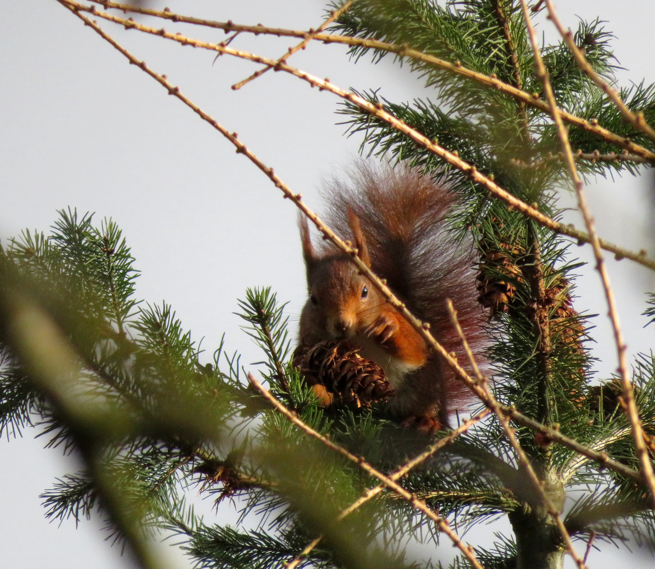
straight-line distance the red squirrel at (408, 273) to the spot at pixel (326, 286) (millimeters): 66
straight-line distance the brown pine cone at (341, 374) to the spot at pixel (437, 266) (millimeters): 183
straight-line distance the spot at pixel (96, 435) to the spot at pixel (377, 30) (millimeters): 298
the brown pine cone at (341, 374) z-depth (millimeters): 672
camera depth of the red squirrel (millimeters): 822
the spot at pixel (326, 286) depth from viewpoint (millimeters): 827
